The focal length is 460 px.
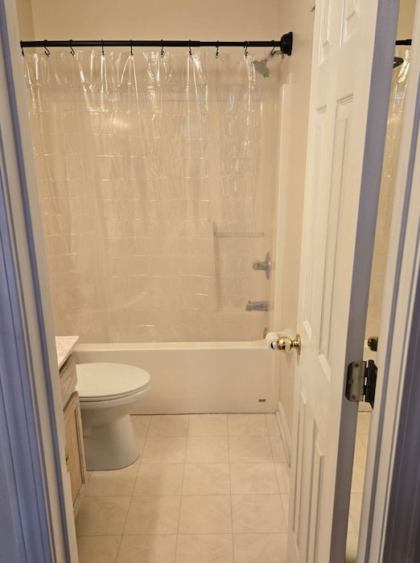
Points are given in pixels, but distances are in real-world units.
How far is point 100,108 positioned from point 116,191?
19.2 inches

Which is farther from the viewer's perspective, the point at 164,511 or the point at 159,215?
the point at 159,215

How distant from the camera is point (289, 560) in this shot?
5.60ft

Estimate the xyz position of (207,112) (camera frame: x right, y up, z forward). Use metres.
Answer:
(-0.01, 1.02, 2.82)

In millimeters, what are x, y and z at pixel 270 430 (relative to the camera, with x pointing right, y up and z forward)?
(352, -864, 2660)

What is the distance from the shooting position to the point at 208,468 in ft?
7.65

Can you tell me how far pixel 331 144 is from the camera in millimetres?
1123

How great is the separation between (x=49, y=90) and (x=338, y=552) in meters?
2.74

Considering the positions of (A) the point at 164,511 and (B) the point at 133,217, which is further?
(B) the point at 133,217

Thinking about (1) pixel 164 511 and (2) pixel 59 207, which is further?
(2) pixel 59 207

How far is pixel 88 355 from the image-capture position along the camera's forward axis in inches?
109

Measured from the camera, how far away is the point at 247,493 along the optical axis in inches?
85.0

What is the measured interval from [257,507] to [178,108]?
7.30 feet

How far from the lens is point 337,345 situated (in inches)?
39.8

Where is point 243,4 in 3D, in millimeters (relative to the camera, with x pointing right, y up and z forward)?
(211, 1738, 2941)

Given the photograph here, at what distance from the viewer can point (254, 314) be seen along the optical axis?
10.3 feet

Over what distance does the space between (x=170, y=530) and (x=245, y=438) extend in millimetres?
745

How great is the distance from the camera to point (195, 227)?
2.99 m

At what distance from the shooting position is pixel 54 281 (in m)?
3.05

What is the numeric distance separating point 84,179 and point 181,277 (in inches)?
33.7

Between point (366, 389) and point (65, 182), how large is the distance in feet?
7.99
